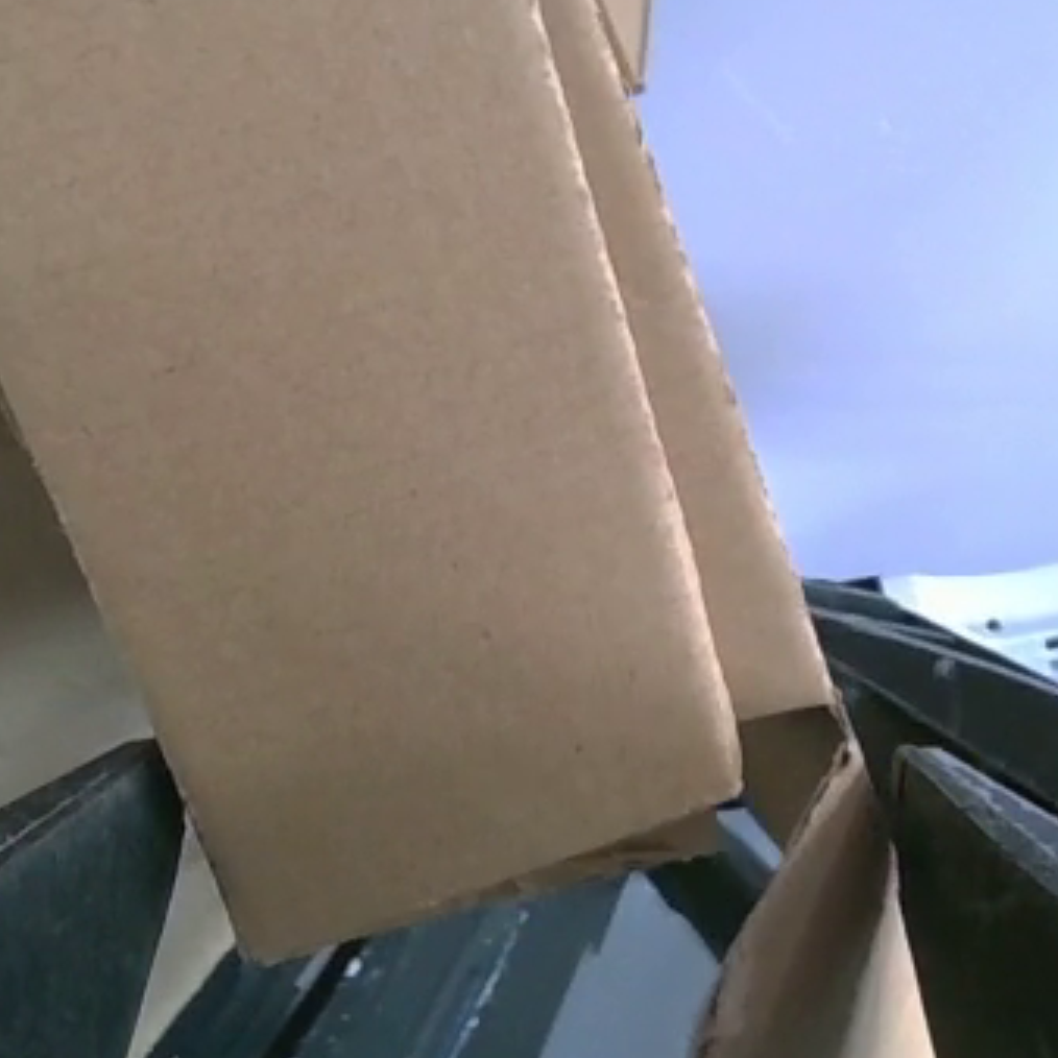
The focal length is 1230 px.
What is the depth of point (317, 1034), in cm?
36.2
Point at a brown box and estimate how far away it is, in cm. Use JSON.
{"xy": [248, 104], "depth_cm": 12.2}
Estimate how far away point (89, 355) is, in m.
0.124
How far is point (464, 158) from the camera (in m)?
0.125
